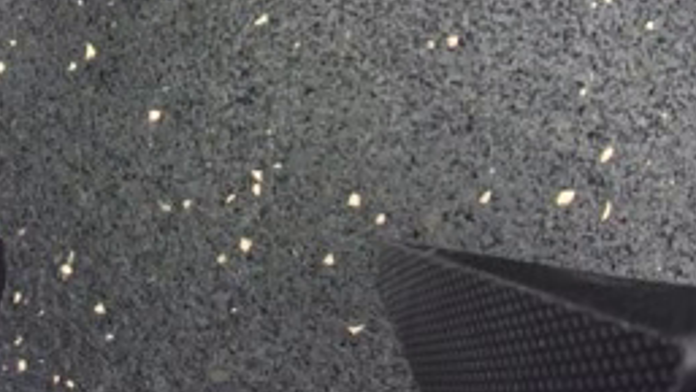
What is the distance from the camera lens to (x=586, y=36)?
19.1cm

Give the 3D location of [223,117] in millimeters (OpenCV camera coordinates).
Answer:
(-45, -28, 217)

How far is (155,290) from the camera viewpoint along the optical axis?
0.748ft

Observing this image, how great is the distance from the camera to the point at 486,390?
0.268ft

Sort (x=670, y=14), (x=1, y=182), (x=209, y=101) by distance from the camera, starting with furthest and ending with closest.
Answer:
(x=1, y=182) → (x=209, y=101) → (x=670, y=14)

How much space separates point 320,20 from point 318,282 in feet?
0.300

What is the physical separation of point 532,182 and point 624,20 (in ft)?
0.206

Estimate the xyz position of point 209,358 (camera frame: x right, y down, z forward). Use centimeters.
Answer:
(-5.0, 6.3, 22.6)

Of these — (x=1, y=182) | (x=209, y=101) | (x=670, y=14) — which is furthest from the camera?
(x=1, y=182)

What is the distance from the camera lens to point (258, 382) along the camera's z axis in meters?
0.223

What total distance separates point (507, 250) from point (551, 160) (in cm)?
3.2

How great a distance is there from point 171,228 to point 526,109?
0.134m

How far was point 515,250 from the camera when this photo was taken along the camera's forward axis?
0.202 meters

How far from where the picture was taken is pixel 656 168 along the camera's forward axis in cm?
19.1

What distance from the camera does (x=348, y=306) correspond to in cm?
21.4

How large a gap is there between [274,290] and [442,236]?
0.204ft

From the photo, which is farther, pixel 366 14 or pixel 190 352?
pixel 190 352

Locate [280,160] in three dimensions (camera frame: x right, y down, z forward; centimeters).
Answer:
(-2.4, -1.2, 21.4)

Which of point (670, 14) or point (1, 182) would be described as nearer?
point (670, 14)

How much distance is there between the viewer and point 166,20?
0.713 ft

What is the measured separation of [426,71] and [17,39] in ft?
0.565

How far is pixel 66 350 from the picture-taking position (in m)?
0.239
